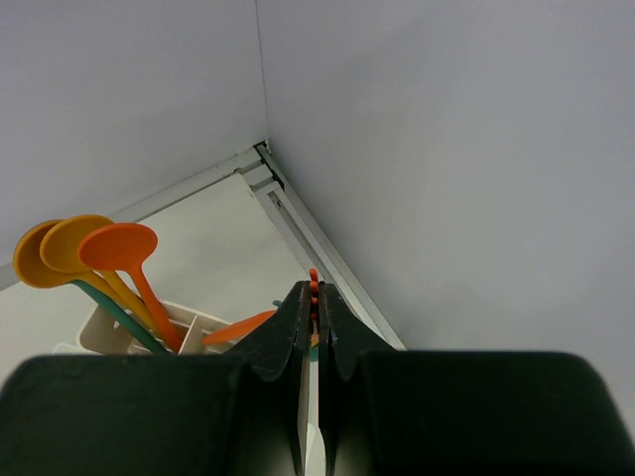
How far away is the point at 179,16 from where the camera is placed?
0.314m

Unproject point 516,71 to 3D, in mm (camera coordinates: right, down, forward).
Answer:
(87, -71, 167)

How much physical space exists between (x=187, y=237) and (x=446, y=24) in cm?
33.8

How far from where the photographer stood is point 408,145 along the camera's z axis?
0.849 ft

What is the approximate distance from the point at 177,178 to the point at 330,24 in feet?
0.916

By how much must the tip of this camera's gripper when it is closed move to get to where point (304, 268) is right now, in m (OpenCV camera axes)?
(-0.011, 0.014, 0.284)

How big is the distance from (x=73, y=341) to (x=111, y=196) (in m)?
0.157

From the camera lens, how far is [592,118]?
0.149 m

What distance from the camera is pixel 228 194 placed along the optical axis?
1.503ft

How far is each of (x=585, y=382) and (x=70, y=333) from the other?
44.7cm

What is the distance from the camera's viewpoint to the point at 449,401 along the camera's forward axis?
0.030 m

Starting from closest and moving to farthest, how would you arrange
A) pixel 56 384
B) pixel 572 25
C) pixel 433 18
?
1. pixel 56 384
2. pixel 572 25
3. pixel 433 18

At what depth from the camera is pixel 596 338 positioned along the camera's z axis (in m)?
0.203

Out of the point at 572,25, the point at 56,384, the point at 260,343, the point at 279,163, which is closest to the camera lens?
the point at 56,384

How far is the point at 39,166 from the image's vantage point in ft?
1.150

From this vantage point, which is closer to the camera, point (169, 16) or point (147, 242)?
point (147, 242)

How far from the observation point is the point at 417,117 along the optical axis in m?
0.237

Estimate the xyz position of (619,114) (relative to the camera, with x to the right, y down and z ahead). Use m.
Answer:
(0.112, -0.045, 0.141)

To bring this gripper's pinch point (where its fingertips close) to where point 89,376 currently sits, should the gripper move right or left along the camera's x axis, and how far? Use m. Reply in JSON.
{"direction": "left", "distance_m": 0.019}

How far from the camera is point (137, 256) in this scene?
0.226m

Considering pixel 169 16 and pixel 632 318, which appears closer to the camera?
pixel 632 318

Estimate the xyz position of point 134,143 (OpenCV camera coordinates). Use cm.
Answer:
(-18.1, -9.4, 39.2)

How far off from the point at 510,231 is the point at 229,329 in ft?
0.607

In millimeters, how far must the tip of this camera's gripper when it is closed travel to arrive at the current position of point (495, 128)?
124

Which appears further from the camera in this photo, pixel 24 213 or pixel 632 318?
pixel 24 213

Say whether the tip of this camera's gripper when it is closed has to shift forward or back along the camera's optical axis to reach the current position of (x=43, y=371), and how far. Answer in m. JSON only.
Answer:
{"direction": "back", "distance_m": 0.116}

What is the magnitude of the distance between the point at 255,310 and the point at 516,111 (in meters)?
0.304
